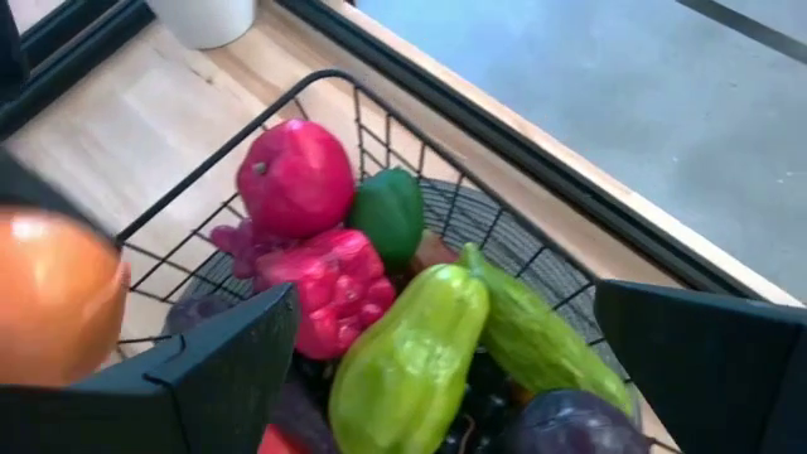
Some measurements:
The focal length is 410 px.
Should the robot shift its gripper right or left to make more space between the gripper and the dark green pepper near (390,215)? Right
which way from the long light green pepper near (404,360) is the gripper in the image, left or right? Right
Is the round red fruit near (295,177) to the right or left of the gripper in the image? Left
which way to slide the pink-red pepper near (330,288) so it lines up with the gripper, left or right in the photo? Right
If the dark green pepper near (390,215) were slid to the long light green pepper near (404,360), which way would it move in the image, down or up? Down
